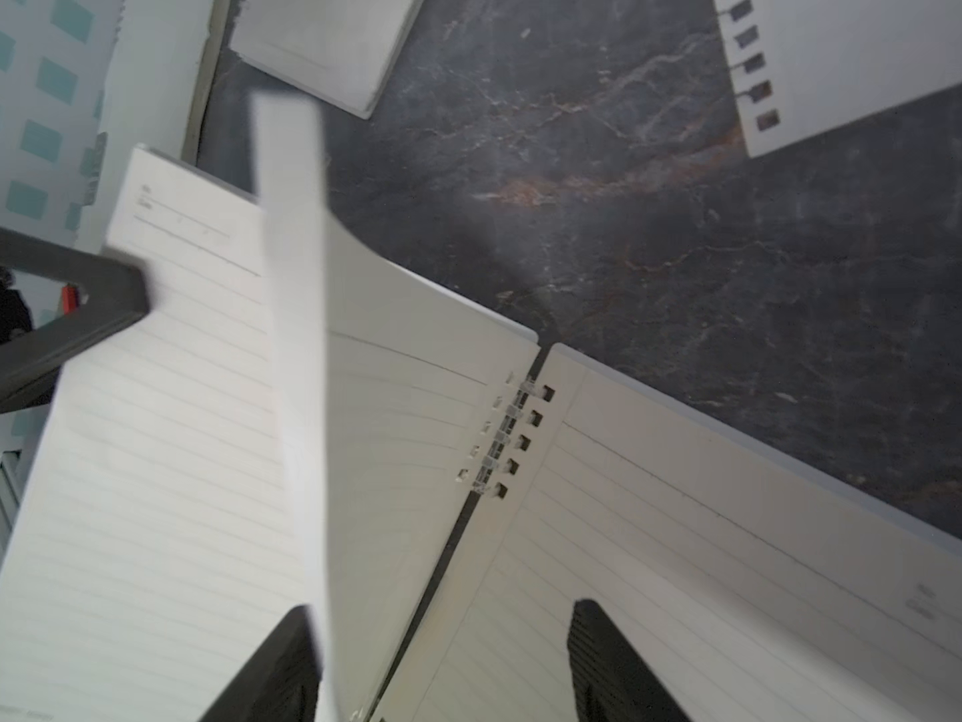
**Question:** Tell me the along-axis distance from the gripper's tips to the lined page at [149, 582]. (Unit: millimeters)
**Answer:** Approximately 65 millimeters.

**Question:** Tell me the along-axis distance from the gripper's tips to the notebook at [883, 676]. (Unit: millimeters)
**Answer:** Approximately 8 millimeters.

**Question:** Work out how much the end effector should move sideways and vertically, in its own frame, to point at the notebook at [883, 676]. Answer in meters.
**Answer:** It's 0.108 meters right and 0.021 meters down in the gripper's frame.

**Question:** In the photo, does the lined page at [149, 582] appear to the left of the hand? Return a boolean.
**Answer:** True

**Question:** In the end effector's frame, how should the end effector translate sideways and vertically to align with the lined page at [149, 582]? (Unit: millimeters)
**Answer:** It's 119 millimeters left and 57 millimeters down.

